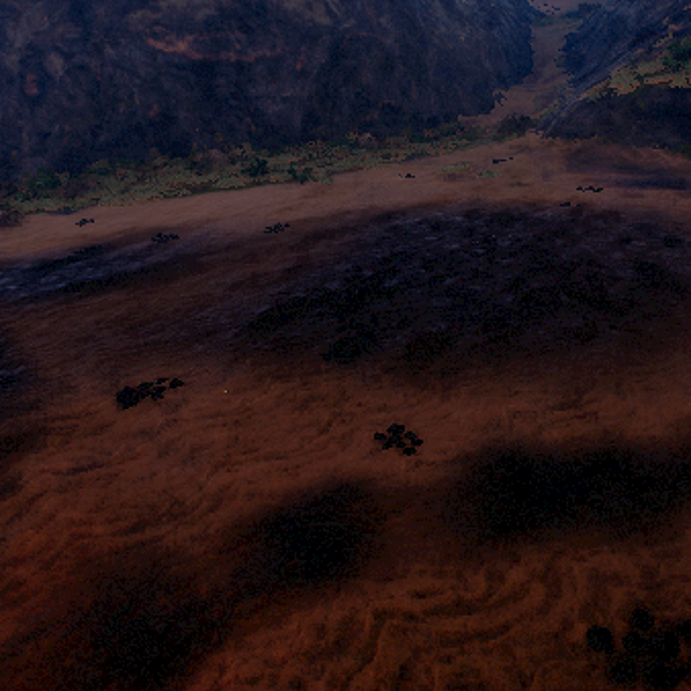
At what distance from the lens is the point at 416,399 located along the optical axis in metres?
7.50

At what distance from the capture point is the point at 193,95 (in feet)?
84.0

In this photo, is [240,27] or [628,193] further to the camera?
[240,27]

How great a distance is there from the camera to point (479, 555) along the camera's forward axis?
5010 millimetres

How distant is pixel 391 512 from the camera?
567cm

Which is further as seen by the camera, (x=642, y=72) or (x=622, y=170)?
(x=642, y=72)

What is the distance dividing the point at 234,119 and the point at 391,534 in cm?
2247

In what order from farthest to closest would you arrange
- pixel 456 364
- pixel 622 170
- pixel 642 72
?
1. pixel 642 72
2. pixel 622 170
3. pixel 456 364

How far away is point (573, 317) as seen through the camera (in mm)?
9082

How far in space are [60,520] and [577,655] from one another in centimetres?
483

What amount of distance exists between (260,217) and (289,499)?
11.7 m

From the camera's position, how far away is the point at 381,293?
10.9 meters

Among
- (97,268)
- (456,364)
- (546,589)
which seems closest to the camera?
(546,589)

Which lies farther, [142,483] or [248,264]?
[248,264]

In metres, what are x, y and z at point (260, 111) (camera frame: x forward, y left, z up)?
(25.31, 2.94, 8.51)

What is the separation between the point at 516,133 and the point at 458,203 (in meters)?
8.50

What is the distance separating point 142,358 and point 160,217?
9.08 meters

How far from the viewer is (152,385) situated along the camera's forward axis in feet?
29.0

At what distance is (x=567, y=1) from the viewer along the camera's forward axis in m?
38.8

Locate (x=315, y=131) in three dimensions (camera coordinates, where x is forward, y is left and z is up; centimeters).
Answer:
(2494, 93, 775)

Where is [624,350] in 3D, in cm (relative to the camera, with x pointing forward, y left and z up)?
(793, -356, -8)

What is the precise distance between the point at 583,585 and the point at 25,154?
24815mm

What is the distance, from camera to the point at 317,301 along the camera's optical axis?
11.0 m
